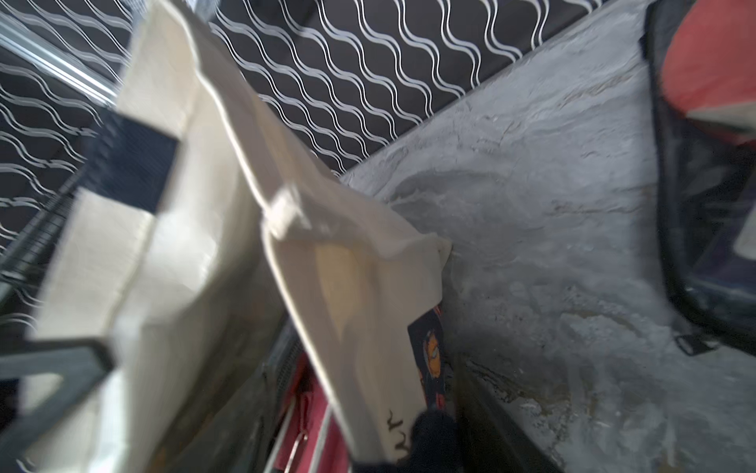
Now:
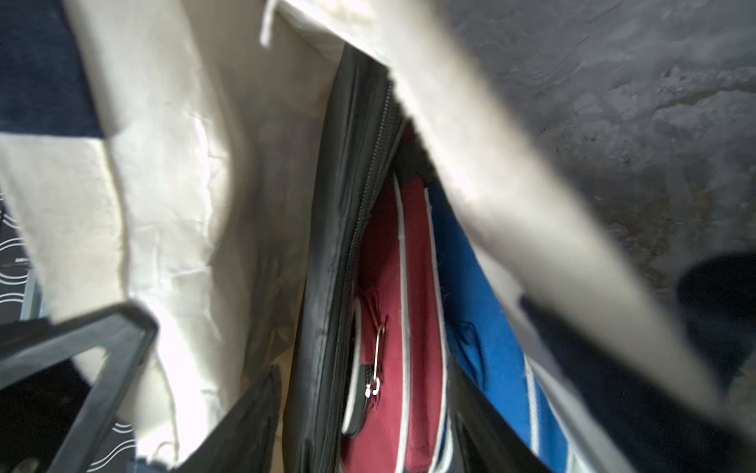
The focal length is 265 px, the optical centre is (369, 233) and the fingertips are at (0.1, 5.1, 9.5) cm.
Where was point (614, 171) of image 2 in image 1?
[533, 352]
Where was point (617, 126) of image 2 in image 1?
[537, 315]
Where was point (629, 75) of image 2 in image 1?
[546, 279]
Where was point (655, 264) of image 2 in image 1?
[558, 448]
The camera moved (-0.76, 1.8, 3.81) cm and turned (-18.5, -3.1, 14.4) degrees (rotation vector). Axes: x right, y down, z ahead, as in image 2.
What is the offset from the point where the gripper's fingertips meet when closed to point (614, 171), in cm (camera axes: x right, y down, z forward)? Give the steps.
Match in image 1: (533, 352)
Lens distortion: small
With the camera's turn undone = (533, 352) rotated by (18.5, 3.1, -14.4) degrees = (556, 219)
Shift in x = 556 - 614 = -58 px
Pixels from centre = 556 - 369 = 187 px
Depth = (focal length · move right - pixels from centre · move ahead) / shift = (265 · (-0.76) - 187 · 3.81) / (-58) = (-201.4 - 712.47) / (-58) = -913.87 / (-58) = 15.8 cm
Right of the camera ≈ 14.7 cm
Down from the camera ≈ -3.4 cm
Offset = (right, down, depth) - fingertips = (14.7, -3.4, 15.8) - (0.1, 5.1, 9.5) = (14.6, -8.5, 6.3) cm
If I closed now, would that point be between the fingertips? no
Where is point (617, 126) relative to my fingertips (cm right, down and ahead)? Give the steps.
Match in image 1: (537, 315)
Lens distortion: small
With the camera's turn undone = (537, 315) rotated by (18.5, 3.1, -14.4) degrees = (559, 183)
Shift in x = 559 - 617 = -58 px
Pixels from centre = 559 - 369 = 190 px
Depth = (focal length · move right - pixels from centre · move ahead) / shift = (265 · (-0.76) - 190 · 3.81) / (-58) = (-201.4 - 723.9) / (-58) = -925.3 / (-58) = 16.0 cm
Right of the camera ≈ 15.1 cm
Down from the camera ≈ -6.0 cm
Offset = (right, down, depth) - fingertips = (15.1, -6.0, 16.0) - (0.1, 5.1, 9.5) = (15.0, -11.1, 6.5) cm
If I closed now, would that point be between the fingertips? no
